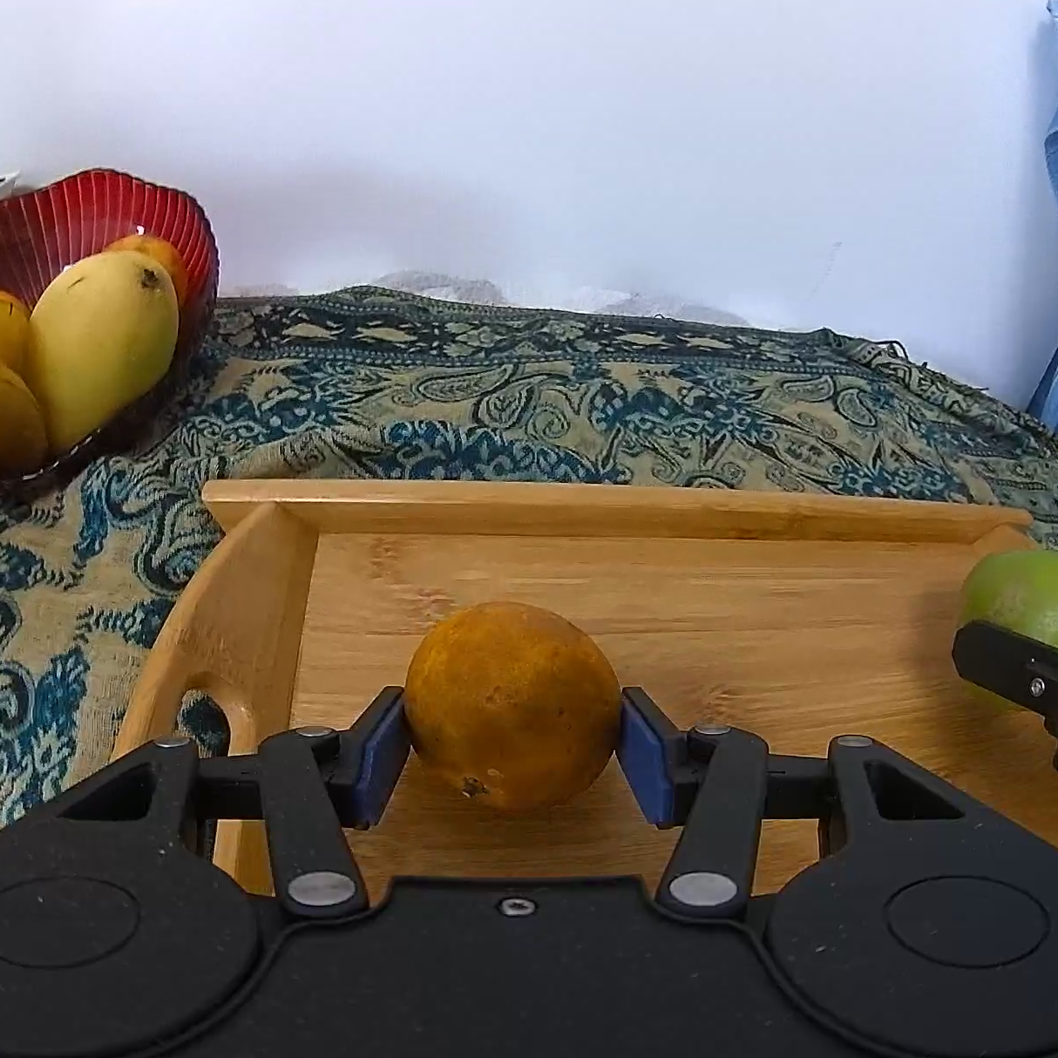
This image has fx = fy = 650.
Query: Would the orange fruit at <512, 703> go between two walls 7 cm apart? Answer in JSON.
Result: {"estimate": true}
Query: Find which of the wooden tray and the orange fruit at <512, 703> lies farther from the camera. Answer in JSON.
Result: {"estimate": "wooden tray"}
